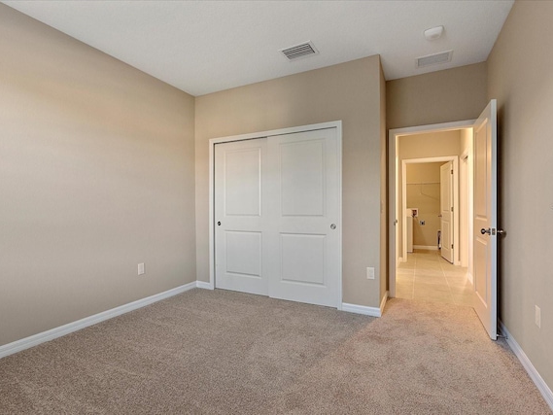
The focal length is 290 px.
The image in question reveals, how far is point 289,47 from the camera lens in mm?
2827

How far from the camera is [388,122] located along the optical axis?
3624 millimetres

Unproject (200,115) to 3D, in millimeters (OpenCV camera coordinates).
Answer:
(-1058, -1287, 4069)

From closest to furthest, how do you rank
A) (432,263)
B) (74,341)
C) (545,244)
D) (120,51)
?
(545,244)
(74,341)
(120,51)
(432,263)

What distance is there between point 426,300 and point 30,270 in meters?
3.94

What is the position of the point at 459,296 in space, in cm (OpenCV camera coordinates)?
(223, 109, 356)

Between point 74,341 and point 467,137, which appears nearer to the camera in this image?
point 74,341

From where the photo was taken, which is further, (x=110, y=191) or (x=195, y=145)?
(x=195, y=145)

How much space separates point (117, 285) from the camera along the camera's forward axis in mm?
3036

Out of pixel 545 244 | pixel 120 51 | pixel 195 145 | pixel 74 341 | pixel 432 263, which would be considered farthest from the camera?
pixel 432 263

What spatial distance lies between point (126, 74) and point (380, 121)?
2748 mm

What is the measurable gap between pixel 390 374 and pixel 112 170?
304 centimetres

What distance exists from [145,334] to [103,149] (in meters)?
1.83

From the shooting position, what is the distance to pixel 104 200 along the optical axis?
115 inches

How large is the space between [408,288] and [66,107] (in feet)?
14.5

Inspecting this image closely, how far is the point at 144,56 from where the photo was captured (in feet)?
9.85

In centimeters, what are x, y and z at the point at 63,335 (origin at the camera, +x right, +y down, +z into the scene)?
(-185, 112, 254)

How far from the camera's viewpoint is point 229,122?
385 centimetres

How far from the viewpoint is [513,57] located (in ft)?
7.50

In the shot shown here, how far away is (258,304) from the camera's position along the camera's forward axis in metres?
3.33

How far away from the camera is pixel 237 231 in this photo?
3.85 meters

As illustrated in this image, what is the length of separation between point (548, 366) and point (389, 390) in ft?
2.94

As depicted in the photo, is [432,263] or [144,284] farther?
[432,263]
